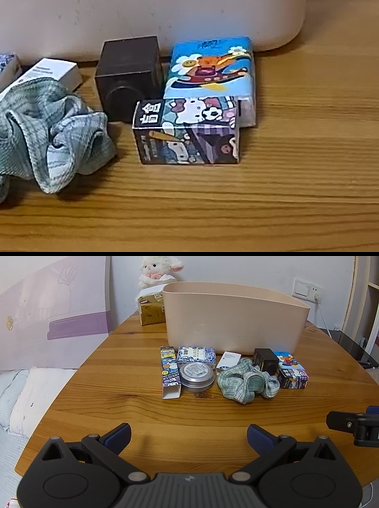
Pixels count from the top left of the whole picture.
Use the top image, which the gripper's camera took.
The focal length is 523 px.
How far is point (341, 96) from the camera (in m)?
0.295
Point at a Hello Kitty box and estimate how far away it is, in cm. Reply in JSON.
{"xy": [188, 131], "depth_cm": 24.8}
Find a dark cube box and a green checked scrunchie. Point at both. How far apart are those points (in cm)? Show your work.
Dark cube box: at (131, 76), depth ≈ 27.2 cm
Green checked scrunchie: at (37, 141), depth ≈ 23.2 cm
Gap across the image ≈ 5.2 cm
Depth gap = 27.2 - 23.2 = 4.0 cm
Total distance = sqrt(gap across the image^2 + depth gap^2) = sqrt(5.2^2 + 4.0^2) = 6.6 cm
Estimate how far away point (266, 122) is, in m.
0.282
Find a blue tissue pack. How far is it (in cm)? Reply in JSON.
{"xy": [214, 72], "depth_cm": 28.2}
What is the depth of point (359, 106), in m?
0.286
